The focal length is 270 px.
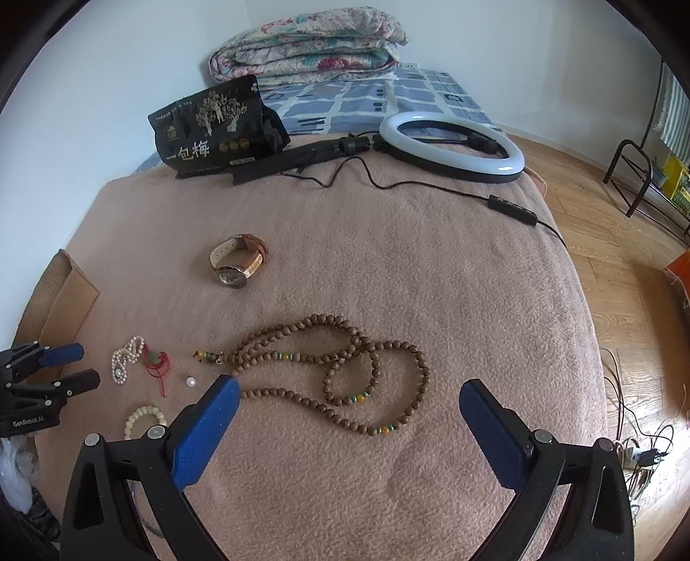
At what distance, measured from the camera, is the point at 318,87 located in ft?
2.263

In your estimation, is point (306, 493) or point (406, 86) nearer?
point (306, 493)

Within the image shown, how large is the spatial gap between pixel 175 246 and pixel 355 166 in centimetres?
26.7

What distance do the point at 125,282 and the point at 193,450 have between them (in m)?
0.329

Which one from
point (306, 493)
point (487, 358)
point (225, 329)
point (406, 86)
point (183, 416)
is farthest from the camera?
point (406, 86)

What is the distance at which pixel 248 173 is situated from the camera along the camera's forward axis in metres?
0.332

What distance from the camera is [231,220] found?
301mm

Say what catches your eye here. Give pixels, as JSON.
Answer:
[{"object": "wood floor", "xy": [625, 242]}, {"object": "watch", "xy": [237, 261]}, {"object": "wooden bead necklace", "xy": [337, 371]}, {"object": "ring light", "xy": [453, 147]}]

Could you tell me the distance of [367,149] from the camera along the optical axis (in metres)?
0.361

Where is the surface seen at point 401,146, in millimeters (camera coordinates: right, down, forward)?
(76, -217, 326)

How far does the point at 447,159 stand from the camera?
29.8 centimetres

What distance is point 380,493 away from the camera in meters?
0.144

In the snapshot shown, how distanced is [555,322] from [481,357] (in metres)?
0.095

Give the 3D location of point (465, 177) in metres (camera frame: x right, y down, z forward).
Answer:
(0.161, -0.166, 0.306)

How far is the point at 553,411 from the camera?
15.5 centimetres

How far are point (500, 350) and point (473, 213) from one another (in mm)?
169

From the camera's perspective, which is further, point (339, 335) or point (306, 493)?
point (339, 335)

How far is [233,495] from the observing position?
14.5 cm
